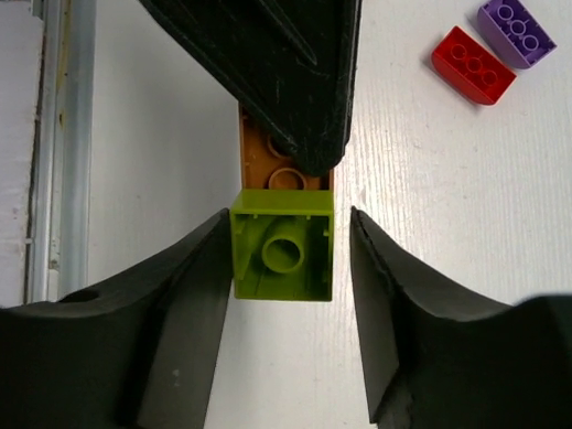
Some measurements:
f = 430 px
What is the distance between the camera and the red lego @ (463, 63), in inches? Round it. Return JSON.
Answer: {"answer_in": 14}
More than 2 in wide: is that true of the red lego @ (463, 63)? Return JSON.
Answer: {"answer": false}
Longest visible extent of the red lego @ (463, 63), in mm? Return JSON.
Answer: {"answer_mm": 64}
